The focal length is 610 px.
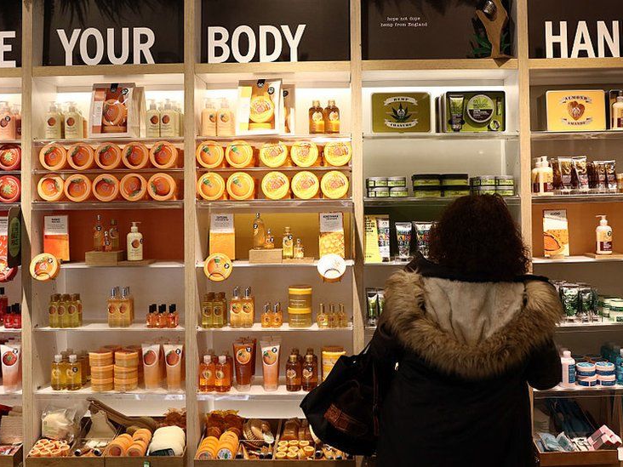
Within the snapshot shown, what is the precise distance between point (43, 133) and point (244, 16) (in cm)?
152

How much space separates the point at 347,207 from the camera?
401 centimetres

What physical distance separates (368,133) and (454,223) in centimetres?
161

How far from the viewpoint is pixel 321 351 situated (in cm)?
391

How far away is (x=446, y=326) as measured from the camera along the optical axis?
2.30m

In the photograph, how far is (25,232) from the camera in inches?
149

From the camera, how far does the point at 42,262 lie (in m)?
3.73

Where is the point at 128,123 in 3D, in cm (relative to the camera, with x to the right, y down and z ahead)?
(-116, -69, 386)

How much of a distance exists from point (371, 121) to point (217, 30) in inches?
46.5

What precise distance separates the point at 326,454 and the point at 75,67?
2.83 meters

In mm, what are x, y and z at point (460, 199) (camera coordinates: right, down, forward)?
(574, -132, 2390)

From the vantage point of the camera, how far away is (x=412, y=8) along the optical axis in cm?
405

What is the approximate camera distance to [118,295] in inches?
152

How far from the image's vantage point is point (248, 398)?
3.77 meters

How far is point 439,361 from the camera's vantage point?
7.39ft

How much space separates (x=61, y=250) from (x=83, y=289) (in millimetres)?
443

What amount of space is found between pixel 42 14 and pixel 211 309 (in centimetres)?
225

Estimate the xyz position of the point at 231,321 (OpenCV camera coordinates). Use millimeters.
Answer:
(-497, 552, 3819)
